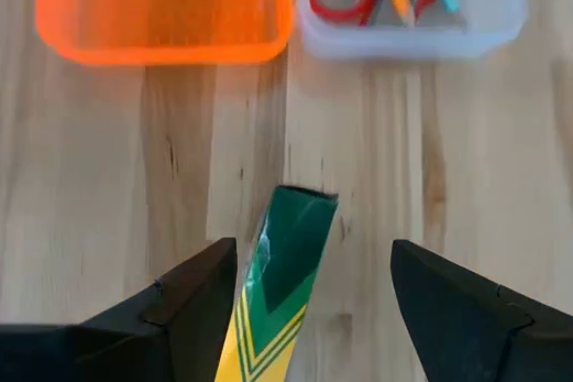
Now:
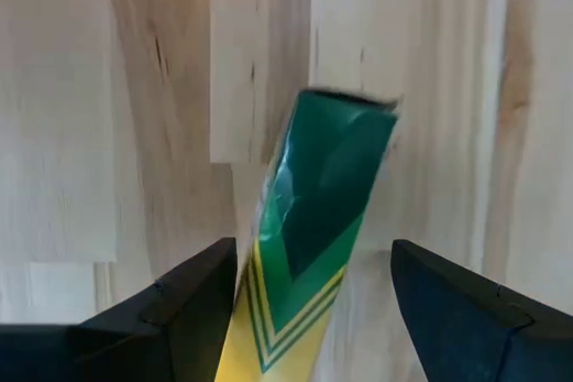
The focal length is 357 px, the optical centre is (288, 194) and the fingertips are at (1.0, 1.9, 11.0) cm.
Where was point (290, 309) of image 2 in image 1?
[267, 337]
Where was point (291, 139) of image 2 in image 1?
[269, 217]
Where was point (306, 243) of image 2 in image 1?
[280, 287]
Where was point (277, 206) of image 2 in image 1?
[259, 261]
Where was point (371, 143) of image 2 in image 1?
[322, 221]
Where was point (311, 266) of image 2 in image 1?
[281, 305]
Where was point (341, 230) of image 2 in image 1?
[302, 279]
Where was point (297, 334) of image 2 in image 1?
[270, 358]
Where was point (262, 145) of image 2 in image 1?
[246, 228]
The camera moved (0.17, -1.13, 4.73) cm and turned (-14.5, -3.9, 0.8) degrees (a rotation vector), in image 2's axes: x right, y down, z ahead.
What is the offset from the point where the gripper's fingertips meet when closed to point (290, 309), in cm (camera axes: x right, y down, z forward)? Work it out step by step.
Same point in image 1: (267, 337)
Lens distortion: small
With the camera's turn undone = (267, 337) rotated by (14.5, 3.9, -0.8) degrees = (293, 240)
Parallax in y = 240 - 309 = -69 px
Pixels from centre = 240 - 194 = 46 px
Depth = (focal length · move down - pixels from centre · move ahead) / parallax = (357 · (-1.13) - 46 · 4.73) / (-69) = (-403.41 - 217.58) / (-69) = -620.99 / (-69) = 9.0 cm
Right of the camera = (x - centre x) · depth / focal length = (290 - 288) · 9.0 / 357 = 0.1 cm
Down from the camera = (y - centre y) · depth / focal length = (309 - 194) · 9.0 / 357 = 2.9 cm
Offset = (right, down, depth) - fingertips = (0.1, 2.9, 9.0) - (1.0, 1.9, 11.0) = (-0.9, 1.0, -2.0) cm
Would closing now pinch that exact spot? yes
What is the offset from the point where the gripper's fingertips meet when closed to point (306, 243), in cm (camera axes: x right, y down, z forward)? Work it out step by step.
Same point in image 1: (280, 287)
Lens distortion: small
With the camera's turn undone = (280, 287) rotated by (14.5, 3.9, -0.8) degrees = (305, 195)
Parallax in y = 195 - 243 = -48 px
Pixels from centre = 195 - 194 = 1 px
Depth = (focal length · move down - pixels from centre · move ahead) / parallax = (357 · (-1.13) - 1 · 4.73) / (-48) = (-403.41 - 4.73) / (-48) = -408.14 / (-48) = 8.5 cm
Right of the camera = (x - centre x) · depth / focal length = (306 - 288) · 8.5 / 357 = 0.4 cm
Down from the camera = (y - centre y) · depth / focal length = (243 - 194) · 8.5 / 357 = 1.2 cm
Offset = (right, down, depth) - fingertips = (0.4, 1.2, 8.5) - (1.0, 1.9, 11.0) = (-0.6, -0.7, -2.5) cm
Would closing now pinch that exact spot? maybe
